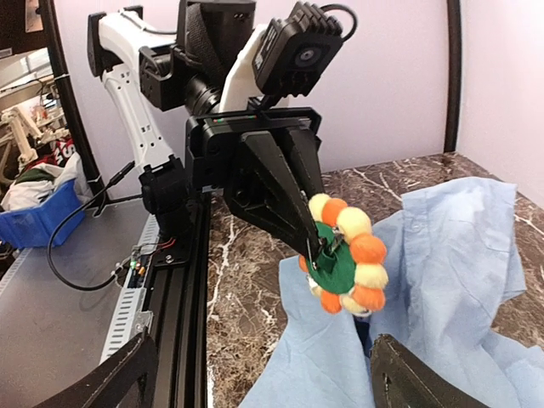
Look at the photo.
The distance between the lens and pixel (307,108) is 8.3 inches.
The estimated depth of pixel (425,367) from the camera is 2.6 inches.
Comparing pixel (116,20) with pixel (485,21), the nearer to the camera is pixel (116,20).
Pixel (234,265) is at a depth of 18.1 inches.
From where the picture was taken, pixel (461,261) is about 8.6 inches away.
